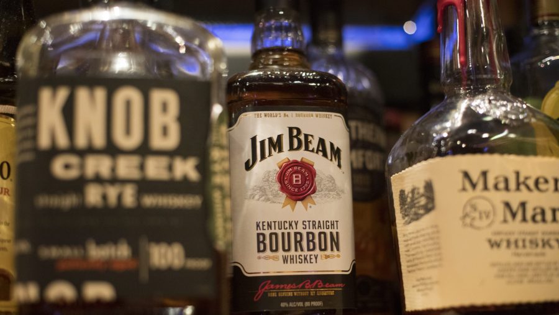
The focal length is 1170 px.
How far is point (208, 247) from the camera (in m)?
0.614
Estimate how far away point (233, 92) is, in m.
0.716
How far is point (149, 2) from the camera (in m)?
0.675
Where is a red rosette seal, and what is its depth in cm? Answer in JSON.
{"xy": [297, 181], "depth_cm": 69.4}
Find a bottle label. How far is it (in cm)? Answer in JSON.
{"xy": [113, 191], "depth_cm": 60.5}
